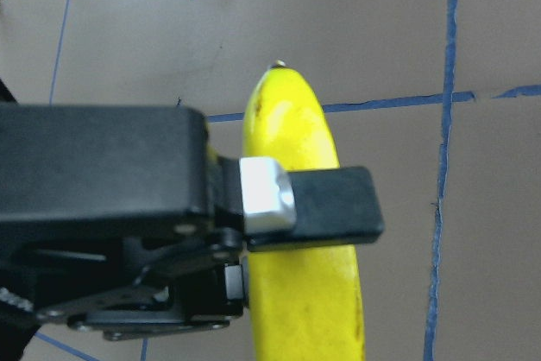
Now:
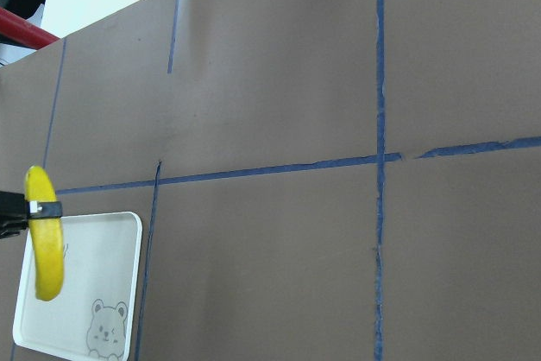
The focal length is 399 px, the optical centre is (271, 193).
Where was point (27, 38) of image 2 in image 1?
out of view
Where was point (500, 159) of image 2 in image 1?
out of view
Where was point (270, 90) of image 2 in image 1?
[313, 17]
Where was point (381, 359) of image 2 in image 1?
[435, 327]
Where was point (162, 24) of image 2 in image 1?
out of view
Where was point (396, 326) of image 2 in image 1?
[455, 292]
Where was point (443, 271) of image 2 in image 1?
[520, 231]
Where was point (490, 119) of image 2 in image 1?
out of view
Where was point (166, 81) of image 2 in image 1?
[187, 8]
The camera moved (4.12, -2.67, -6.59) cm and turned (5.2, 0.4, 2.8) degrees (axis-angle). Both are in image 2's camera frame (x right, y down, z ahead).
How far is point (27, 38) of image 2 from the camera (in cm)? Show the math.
Match in image 1: out of view, so can't triangulate
Depth by eye ≈ 112.9 cm
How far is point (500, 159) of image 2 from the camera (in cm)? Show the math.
Match in image 1: out of view, so can't triangulate
Depth by eye ≈ 41.3 cm
